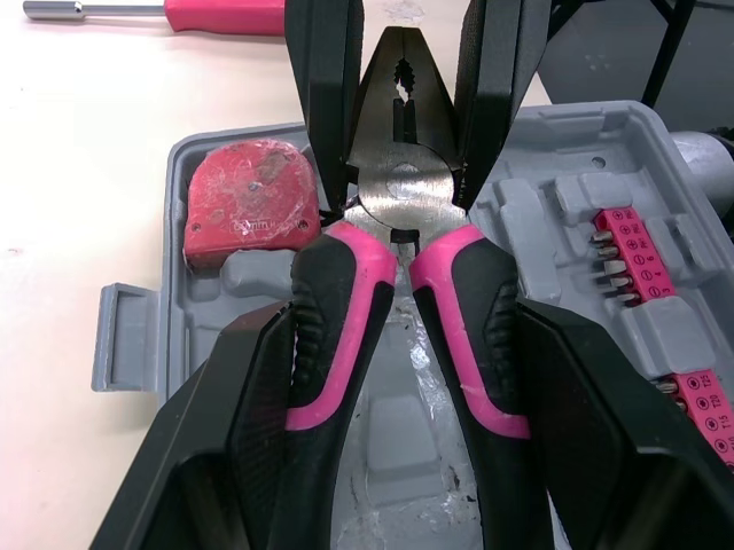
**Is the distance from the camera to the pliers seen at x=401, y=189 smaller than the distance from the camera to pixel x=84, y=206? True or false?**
true

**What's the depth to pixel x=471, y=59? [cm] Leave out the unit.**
9.5

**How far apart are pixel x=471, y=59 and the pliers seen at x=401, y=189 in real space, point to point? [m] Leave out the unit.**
0.031

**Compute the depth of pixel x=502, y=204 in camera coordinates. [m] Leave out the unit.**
0.208

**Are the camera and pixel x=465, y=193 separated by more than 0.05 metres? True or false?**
true

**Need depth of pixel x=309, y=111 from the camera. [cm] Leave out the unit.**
9.9

